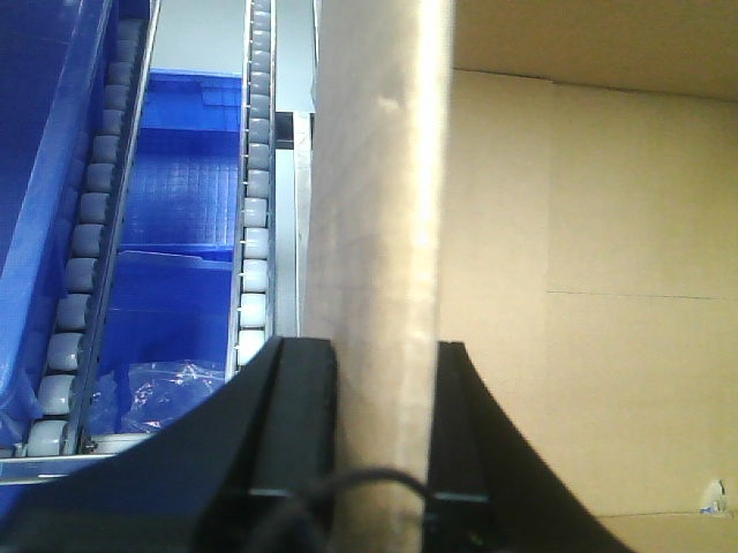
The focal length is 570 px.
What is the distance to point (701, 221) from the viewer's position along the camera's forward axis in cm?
36.9

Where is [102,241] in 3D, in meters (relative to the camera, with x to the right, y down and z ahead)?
(-0.239, -0.008, 0.535)

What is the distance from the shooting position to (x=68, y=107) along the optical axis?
1.401 ft

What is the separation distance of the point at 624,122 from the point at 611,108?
13 millimetres

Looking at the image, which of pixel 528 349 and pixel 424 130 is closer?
pixel 424 130

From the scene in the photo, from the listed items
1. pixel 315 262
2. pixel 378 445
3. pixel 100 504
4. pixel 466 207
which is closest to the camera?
pixel 100 504

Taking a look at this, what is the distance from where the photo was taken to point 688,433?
13.95 inches

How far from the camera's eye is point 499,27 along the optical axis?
0.946 ft

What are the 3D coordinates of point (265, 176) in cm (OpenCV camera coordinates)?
(-9.5, -7.7, 59.1)

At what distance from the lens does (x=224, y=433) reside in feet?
0.261

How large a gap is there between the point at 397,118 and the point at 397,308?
29 millimetres

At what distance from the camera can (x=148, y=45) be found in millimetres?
674

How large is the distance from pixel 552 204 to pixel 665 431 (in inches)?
6.20

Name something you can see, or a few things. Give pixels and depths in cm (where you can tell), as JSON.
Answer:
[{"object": "upright cardboard wall", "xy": [375, 207], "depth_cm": 9.2}, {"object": "dark cable", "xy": [346, 484]}, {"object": "crinkled clear bag", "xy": [162, 392]}]

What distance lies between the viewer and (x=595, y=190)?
36.1 centimetres

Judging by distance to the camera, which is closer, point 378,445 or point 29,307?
point 378,445

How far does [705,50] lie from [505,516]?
0.322 metres

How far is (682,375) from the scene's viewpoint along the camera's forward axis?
1.184 feet
